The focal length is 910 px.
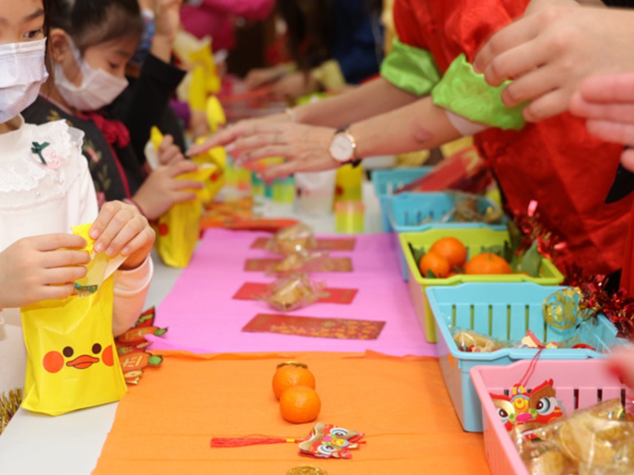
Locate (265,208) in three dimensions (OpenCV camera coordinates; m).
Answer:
(-0.17, -0.09, 2.95)

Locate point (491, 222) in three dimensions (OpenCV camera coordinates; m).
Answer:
(0.43, -0.04, 2.31)

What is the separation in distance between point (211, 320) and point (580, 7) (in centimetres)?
99

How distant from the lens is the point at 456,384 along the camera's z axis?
1.34 meters

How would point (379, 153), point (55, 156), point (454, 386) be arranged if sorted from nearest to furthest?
point (454, 386)
point (55, 156)
point (379, 153)

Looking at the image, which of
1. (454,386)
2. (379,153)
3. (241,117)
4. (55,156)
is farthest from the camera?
(241,117)

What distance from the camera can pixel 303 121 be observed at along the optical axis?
2741 mm

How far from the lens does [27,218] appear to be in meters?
1.54

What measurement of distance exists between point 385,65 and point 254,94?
2.54 meters

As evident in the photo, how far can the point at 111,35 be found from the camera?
2174 millimetres

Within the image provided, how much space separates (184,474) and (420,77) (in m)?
1.67

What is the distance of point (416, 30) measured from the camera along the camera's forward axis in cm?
244

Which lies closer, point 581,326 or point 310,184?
point 581,326

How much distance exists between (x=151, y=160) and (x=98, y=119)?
0.22 meters

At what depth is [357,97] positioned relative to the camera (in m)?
2.68

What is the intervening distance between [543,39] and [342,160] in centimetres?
120

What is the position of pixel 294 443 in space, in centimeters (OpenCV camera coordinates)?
(-3, 28, 125)

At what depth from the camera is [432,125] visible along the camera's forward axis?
6.58ft

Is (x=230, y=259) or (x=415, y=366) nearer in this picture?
(x=415, y=366)

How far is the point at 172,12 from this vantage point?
9.04ft

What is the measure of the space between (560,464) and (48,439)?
672mm

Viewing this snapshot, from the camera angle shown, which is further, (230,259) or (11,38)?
(230,259)

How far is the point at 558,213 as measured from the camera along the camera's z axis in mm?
1956
